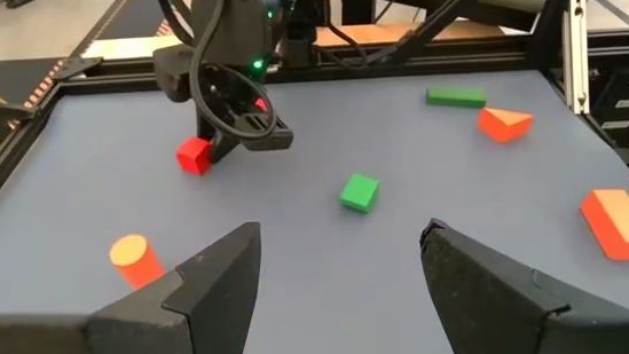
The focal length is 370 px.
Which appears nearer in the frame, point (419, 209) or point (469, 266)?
point (469, 266)

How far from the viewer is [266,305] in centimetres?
32.6

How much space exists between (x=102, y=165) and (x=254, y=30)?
0.987ft

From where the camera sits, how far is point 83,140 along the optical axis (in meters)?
0.49

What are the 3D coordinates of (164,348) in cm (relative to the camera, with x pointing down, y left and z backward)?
(2.4, 2.1, -5.1)

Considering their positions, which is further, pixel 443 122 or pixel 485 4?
pixel 485 4

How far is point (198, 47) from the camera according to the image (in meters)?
0.28

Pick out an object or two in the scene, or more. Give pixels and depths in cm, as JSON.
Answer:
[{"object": "red wedge", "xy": [505, 124], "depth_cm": 44.1}, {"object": "red brick", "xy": [621, 222], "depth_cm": 33.7}, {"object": "green cube", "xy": [360, 191], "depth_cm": 38.6}, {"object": "upright pink-red cylinder", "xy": [134, 260], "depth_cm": 29.2}, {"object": "green brick", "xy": [455, 97], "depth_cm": 50.6}]

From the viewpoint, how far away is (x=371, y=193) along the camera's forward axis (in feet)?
1.26

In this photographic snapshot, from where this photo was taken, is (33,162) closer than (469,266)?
No

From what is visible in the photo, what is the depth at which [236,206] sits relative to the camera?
1.328 ft

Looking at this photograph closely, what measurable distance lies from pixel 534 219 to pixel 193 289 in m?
0.40

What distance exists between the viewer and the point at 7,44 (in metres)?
2.77

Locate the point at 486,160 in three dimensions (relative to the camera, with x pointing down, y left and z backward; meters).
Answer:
(-0.019, -0.201, -0.438)

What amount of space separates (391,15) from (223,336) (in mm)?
788

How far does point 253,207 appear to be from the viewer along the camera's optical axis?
403 millimetres

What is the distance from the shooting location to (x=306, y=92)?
55.0cm

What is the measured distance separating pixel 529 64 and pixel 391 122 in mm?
255
